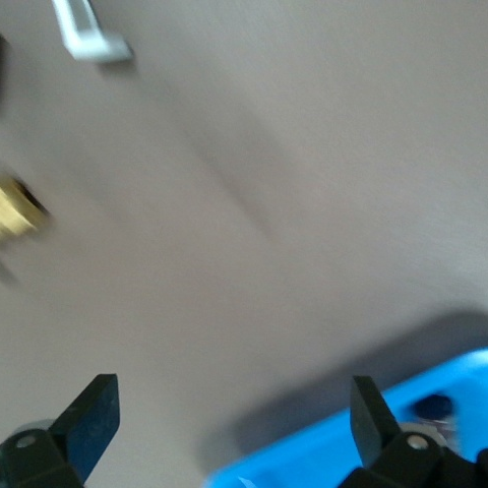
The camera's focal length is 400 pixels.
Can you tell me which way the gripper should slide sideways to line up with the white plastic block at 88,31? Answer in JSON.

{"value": "left"}

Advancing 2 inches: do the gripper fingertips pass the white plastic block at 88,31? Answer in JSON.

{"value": false}

